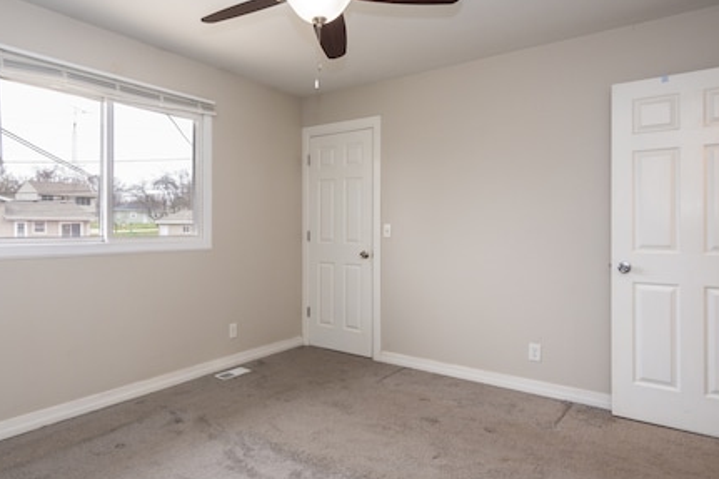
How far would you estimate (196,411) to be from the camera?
290 cm

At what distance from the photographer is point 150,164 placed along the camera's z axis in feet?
10.7

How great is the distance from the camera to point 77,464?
2198 millimetres

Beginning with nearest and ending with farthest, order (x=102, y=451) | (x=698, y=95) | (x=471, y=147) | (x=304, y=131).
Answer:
1. (x=102, y=451)
2. (x=698, y=95)
3. (x=471, y=147)
4. (x=304, y=131)

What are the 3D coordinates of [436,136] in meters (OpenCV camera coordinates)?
(0.60, -0.85, 3.93)

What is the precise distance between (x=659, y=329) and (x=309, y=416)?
7.07 feet

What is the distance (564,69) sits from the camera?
11.2 feet

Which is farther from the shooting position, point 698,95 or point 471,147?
point 471,147

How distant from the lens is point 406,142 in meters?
4.07

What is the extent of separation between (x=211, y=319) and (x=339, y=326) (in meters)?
1.28

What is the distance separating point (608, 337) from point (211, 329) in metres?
2.82

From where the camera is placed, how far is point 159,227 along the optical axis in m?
3.31

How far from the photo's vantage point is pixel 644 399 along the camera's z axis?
312 cm

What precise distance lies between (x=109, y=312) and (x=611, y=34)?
3761 mm

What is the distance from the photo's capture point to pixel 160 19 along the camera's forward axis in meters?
2.73

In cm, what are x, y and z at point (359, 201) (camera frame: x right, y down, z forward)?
(-3, -35, 431)

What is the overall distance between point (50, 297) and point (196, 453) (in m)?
1.27

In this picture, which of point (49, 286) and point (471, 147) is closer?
point (49, 286)

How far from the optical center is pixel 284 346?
173 inches

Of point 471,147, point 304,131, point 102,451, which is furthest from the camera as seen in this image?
point 304,131

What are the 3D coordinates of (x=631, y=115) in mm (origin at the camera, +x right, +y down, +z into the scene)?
(1627, -758, 3103)

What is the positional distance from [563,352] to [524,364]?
278 mm
